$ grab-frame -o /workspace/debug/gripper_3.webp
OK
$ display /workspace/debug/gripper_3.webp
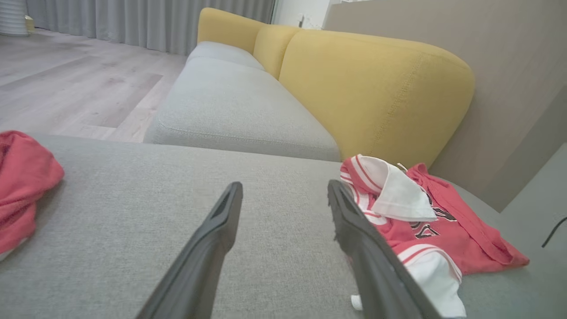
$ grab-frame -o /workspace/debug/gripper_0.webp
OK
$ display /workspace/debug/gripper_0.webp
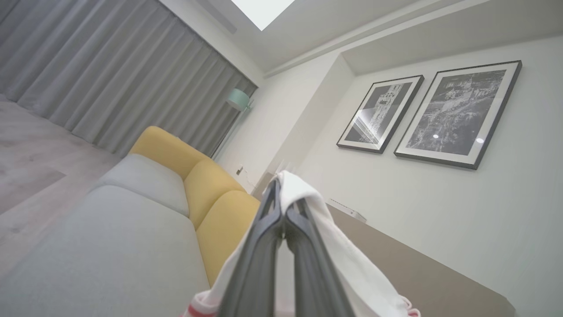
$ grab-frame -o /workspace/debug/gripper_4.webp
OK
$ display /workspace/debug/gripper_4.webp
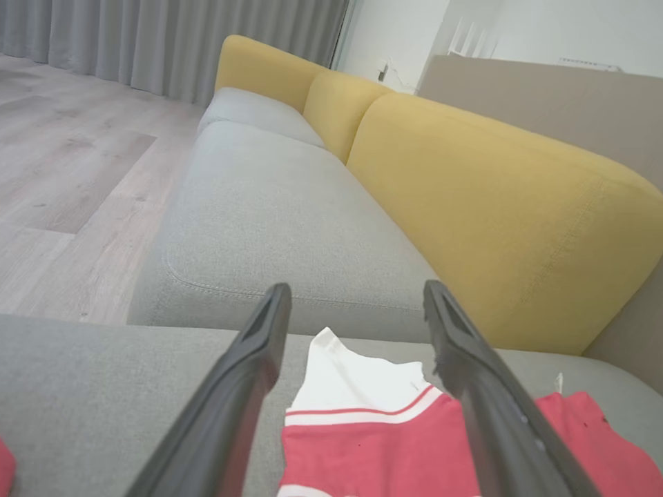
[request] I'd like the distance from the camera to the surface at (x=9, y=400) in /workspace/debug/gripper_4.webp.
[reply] roughly 23.1 cm
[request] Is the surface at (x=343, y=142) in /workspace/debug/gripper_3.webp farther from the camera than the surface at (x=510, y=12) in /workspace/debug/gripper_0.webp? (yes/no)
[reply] no
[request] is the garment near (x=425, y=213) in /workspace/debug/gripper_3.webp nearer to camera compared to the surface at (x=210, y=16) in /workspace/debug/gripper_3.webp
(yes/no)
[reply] yes
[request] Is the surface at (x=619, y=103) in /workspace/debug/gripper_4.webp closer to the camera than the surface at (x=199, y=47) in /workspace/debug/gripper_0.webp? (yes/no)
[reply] yes
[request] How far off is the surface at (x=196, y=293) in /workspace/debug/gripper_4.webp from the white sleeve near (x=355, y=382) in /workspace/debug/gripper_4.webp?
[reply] roughly 25.7 cm
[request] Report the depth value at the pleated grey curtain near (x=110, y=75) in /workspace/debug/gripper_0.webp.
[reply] roughly 269.0 cm
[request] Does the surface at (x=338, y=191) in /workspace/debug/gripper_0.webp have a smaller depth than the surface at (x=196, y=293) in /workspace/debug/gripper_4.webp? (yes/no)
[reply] no
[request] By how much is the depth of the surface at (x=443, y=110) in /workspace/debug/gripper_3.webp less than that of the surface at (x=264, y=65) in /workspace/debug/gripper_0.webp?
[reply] 283.2 cm
